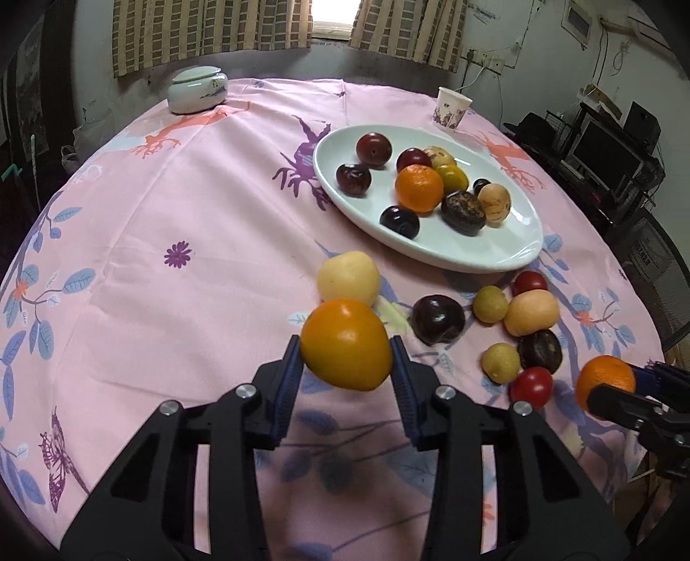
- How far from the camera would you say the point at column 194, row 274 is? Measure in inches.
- 6.7 in
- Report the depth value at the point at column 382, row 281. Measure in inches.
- 7.5 in
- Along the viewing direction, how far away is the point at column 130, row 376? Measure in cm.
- 11.5 cm
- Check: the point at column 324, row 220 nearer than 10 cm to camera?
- No
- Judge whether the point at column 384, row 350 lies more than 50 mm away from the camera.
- Yes
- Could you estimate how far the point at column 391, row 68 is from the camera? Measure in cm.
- 89.2 cm
